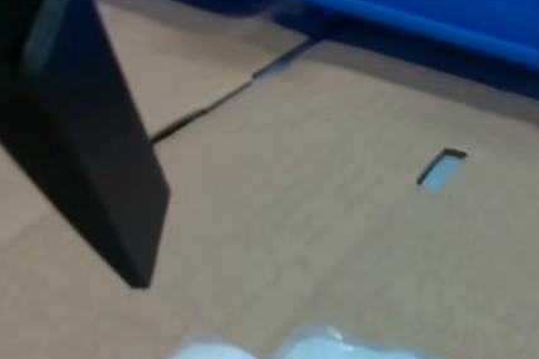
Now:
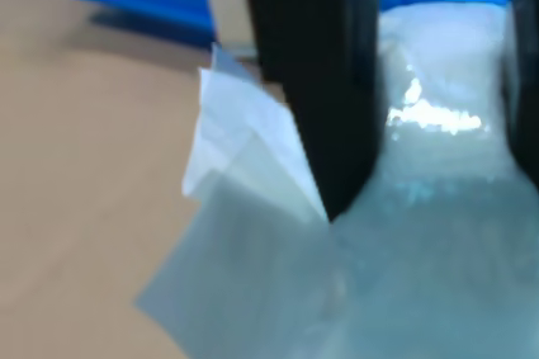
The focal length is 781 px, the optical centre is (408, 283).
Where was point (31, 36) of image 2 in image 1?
out of view
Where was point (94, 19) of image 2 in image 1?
out of view
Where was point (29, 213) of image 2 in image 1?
out of view
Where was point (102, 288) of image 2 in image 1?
out of view
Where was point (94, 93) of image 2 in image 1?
out of view
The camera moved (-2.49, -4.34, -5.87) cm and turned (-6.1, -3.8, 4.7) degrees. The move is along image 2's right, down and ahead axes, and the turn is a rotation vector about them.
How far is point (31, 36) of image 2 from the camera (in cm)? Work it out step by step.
Same point in image 1: out of view, so can't triangulate
Depth ≈ 40.5 cm
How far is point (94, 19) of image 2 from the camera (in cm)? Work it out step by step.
Same point in image 1: out of view, so can't triangulate
Depth ≈ 41.7 cm
